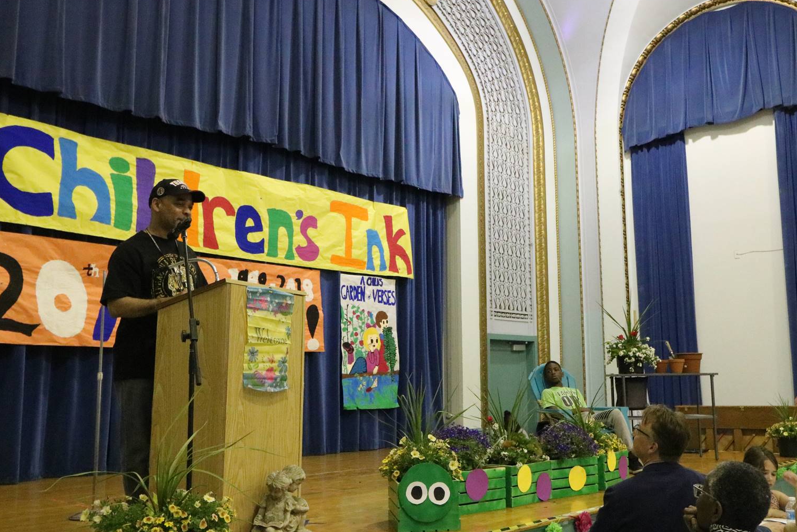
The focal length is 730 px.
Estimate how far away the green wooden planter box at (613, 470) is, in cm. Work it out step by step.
Opposite edges: (604, 453), (604, 490)
Real span ≈ 21.7 cm
Span in the image = 490 − 453 = 37 px
Distance from the camera = focal length × real span ÷ span in the image = 730 × 21.7 ÷ 37 = 428.1 cm
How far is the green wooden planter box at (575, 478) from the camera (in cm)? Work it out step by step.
Opposite edges: (550, 477), (598, 477)
Real span ≈ 26.8 cm
Span in the image = 598 − 550 = 48 px
Distance from the camera = focal length × real span ÷ span in the image = 730 × 26.8 ÷ 48 = 407.6 cm
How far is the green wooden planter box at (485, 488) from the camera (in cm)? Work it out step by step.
Opposite edges: (480, 468), (480, 512)
Real span ≈ 21.8 cm
Span in the image = 512 − 468 = 44 px
Distance from the camera = focal length × real span ÷ span in the image = 730 × 21.8 ÷ 44 = 361.7 cm
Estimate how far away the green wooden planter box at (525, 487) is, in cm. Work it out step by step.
Opposite edges: (505, 484), (551, 484)
Real span ≈ 23.2 cm
Span in the image = 551 − 505 = 46 px
Distance from the camera = focal length × real span ÷ span in the image = 730 × 23.2 ÷ 46 = 368.2 cm
